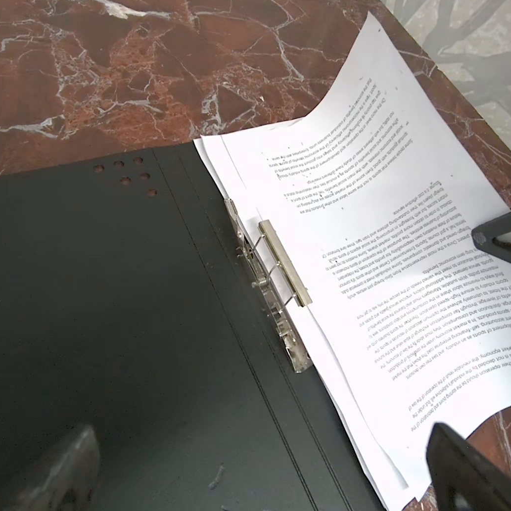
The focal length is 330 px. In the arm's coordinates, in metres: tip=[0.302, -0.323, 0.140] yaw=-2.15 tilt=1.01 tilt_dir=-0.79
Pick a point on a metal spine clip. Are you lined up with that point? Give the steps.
Metal spine clip: at (279, 266)
Where the gripper would land if it went straight down: (192, 451)
Gap right in the image ≈ 0.050 m
Gap up in the image ≈ 0.110 m
Image right, in the arm's axes = (cos(yaw), sin(yaw)) = (cos(-2.15), sin(-2.15)) = (-0.547, -0.837)
Image up, in the arm's axes = (-sin(yaw), cos(yaw)) = (0.837, -0.547)
Move = gap right · image right + gap up · image up = 0.050 · (-0.547, -0.837) + 0.110 · (0.837, -0.547) = (0.065, -0.102) m
Goal = tip + move = (0.302, -0.323) + (0.065, -0.102) = (0.367, -0.425) m
Distance to move = √(0.065² + (-0.102)²) = 0.121 m
Lined up (within 0.02 m)? 0.121 ≥ 0.02, so no
